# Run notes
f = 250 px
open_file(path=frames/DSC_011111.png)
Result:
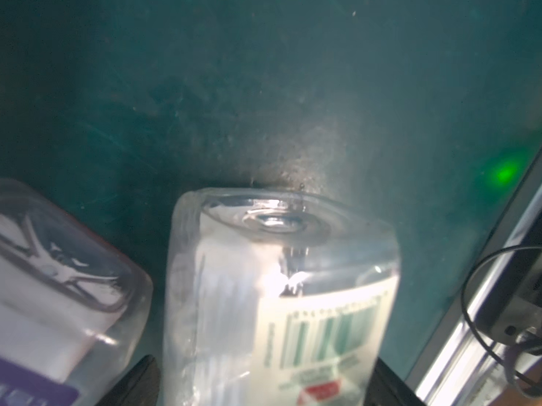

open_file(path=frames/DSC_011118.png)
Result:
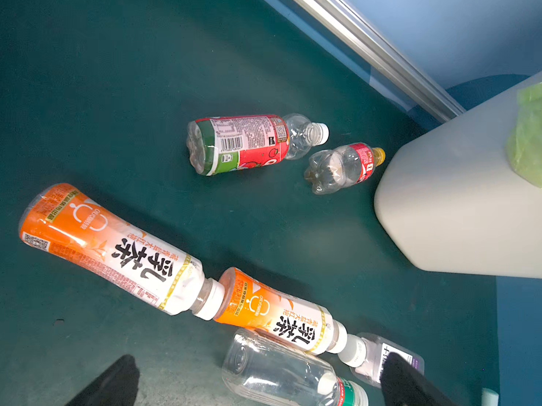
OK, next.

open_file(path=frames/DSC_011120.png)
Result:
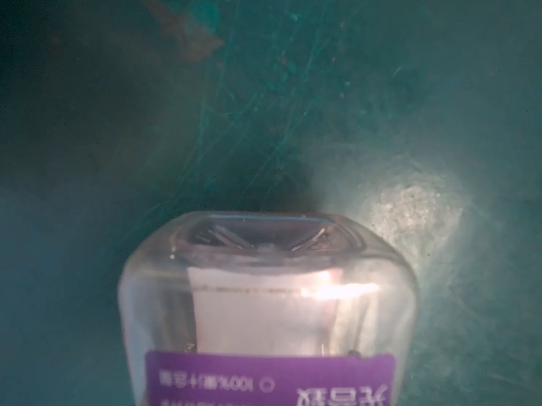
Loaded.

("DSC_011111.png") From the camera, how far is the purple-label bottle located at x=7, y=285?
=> Roughly 54 mm
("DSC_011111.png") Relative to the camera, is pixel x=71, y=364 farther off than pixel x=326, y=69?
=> No
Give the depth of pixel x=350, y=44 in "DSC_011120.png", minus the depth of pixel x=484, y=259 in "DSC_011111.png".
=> -66 mm
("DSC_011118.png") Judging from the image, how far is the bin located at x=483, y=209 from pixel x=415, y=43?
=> Roughly 288 mm
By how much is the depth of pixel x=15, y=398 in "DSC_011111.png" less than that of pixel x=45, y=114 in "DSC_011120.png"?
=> 38 mm
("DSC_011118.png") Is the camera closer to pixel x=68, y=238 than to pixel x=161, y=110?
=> Yes
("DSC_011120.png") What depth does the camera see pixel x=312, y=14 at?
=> Roughly 87 mm
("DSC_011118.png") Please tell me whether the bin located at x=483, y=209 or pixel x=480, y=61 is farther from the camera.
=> Pixel x=480, y=61
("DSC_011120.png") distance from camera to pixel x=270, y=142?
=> Roughly 94 mm
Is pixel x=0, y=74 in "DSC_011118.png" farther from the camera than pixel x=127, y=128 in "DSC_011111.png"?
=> Yes
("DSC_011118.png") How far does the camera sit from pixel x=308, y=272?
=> Roughly 370 mm
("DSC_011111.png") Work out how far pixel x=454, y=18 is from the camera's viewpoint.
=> Roughly 113 mm
